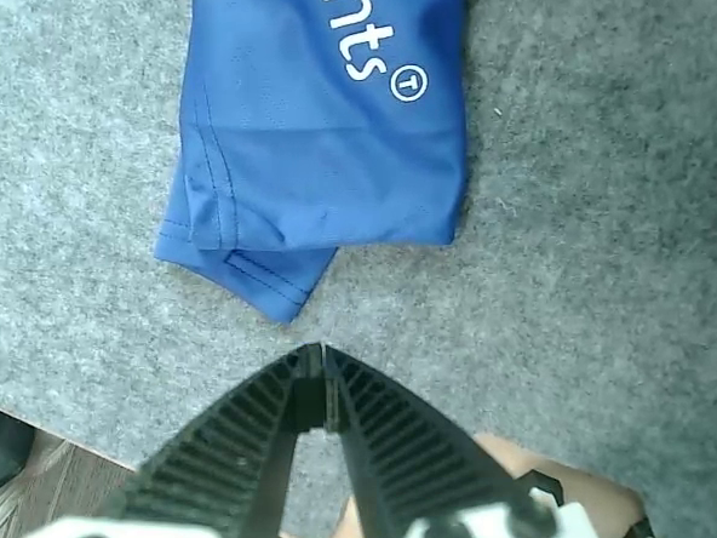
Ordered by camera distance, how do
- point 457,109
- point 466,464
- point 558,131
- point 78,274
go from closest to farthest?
1. point 466,464
2. point 457,109
3. point 558,131
4. point 78,274

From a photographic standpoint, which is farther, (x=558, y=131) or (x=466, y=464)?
(x=558, y=131)

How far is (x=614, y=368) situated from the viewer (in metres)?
0.231

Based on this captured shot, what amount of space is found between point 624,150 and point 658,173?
1.6cm

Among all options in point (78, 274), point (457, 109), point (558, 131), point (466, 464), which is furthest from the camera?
point (78, 274)

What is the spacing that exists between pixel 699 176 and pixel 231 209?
0.599 feet

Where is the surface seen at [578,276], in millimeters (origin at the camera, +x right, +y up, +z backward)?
(90, -3, -226)

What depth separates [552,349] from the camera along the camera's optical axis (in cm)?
23.2

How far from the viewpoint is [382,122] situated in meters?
0.198

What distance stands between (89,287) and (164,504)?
19.8 cm

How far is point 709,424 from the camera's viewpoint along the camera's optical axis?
0.232 meters

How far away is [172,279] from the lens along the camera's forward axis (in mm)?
248

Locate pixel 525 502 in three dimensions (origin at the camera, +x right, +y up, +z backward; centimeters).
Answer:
(2.4, -3.4, -8.1)

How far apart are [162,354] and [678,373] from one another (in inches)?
8.92

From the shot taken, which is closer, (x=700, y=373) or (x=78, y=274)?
(x=700, y=373)

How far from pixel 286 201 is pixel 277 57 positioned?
5.3 centimetres

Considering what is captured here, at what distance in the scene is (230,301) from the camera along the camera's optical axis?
24.7 centimetres

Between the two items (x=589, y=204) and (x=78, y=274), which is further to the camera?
(x=78, y=274)

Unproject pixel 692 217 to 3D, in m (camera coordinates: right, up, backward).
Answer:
(0.132, 0.020, -0.217)

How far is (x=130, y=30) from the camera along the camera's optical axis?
22.7cm

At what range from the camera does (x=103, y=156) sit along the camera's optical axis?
0.786 ft

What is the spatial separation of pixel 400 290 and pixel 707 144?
13.2 centimetres

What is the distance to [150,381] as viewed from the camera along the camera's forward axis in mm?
260
